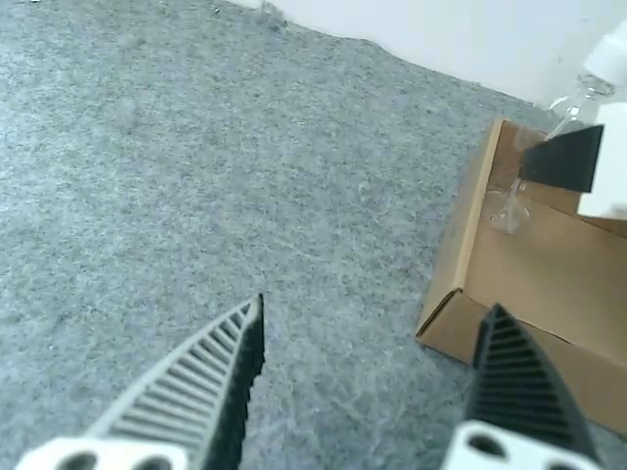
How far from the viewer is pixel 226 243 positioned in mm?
298

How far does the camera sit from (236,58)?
1.498 feet

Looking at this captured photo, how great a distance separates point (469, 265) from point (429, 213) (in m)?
0.055

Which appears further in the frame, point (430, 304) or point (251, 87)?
point (251, 87)

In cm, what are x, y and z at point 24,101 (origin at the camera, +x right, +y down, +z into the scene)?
(-23.6, -11.3, 36.1)

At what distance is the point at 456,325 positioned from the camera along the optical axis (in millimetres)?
240

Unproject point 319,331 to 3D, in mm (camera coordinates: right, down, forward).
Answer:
(4, 55, 262)

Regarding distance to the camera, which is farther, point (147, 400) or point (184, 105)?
point (184, 105)

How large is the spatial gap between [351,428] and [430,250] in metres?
0.145

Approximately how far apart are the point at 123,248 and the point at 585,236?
34.6cm

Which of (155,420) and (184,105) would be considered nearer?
(155,420)

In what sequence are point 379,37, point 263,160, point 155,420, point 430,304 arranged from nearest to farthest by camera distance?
point 155,420 → point 430,304 → point 263,160 → point 379,37

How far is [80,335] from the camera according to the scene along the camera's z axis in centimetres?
24.0

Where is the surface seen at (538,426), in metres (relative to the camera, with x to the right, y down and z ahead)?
(0.039, 0.033, 0.078)

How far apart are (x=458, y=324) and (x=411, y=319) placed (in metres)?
0.043

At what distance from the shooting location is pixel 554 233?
1.146 feet

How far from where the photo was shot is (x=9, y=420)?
0.206 meters

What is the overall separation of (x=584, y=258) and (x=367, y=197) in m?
0.171

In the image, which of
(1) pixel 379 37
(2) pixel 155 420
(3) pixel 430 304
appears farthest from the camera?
(1) pixel 379 37

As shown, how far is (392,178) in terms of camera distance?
0.370m

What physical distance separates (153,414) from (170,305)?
0.610ft

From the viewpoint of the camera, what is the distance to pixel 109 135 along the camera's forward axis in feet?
1.151

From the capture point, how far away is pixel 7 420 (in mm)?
206
